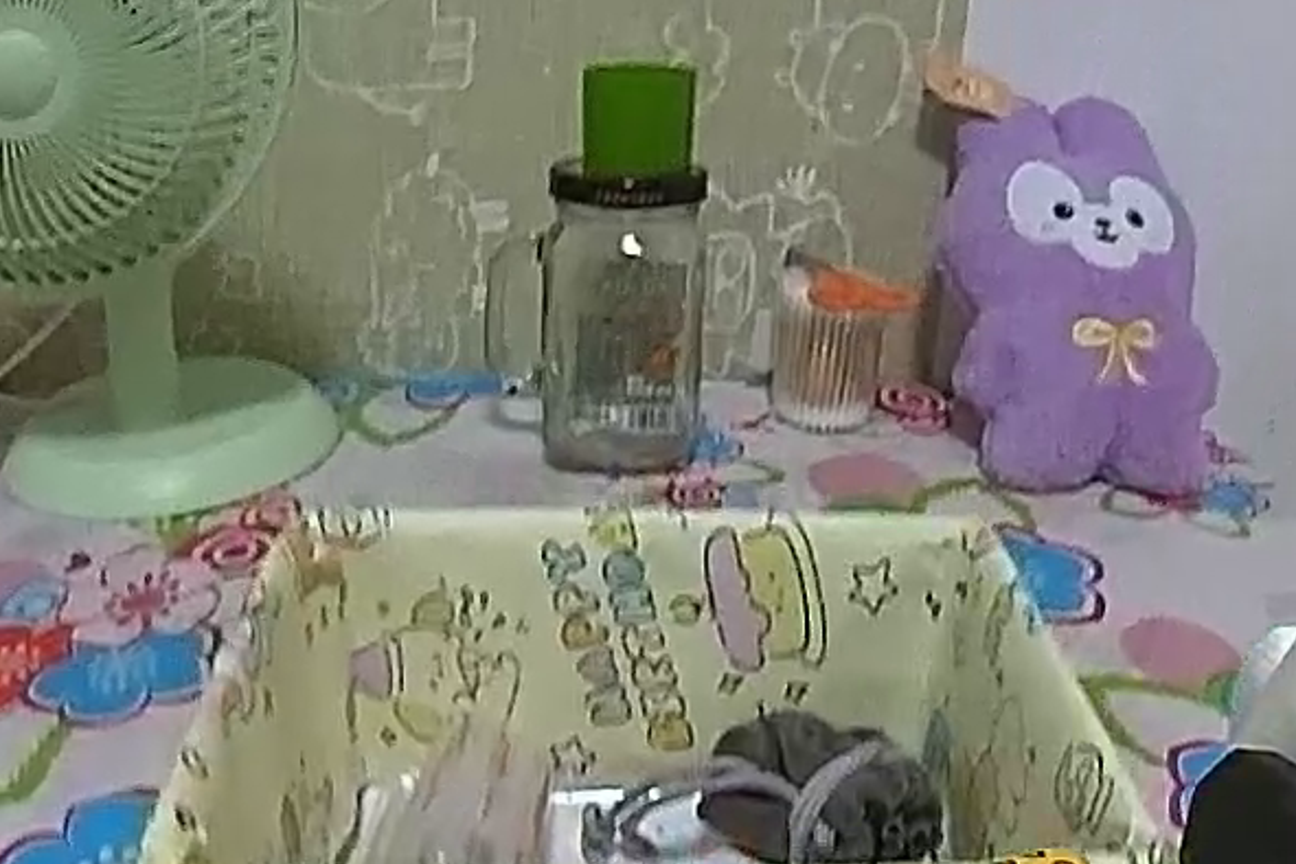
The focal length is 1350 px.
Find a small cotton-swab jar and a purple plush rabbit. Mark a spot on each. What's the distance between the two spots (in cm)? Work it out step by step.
Small cotton-swab jar: at (834, 358), depth: about 68.2 cm
Purple plush rabbit: at (1086, 303), depth: about 63.1 cm
Difference in the image plane: about 12.2 cm
Depth difference = 68.2 - 63.1 = 5.1 cm
Total distance = sqrt(difference in the image plane^2 + depth difference^2) = sqrt(12.2^2 + 5.1^2) = 13.2 cm
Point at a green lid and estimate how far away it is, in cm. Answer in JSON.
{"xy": [639, 119], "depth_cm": 56.8}
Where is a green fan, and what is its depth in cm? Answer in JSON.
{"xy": [66, 150], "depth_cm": 45.3}
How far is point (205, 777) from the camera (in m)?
0.261
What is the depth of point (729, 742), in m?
0.363
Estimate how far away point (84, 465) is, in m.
0.579
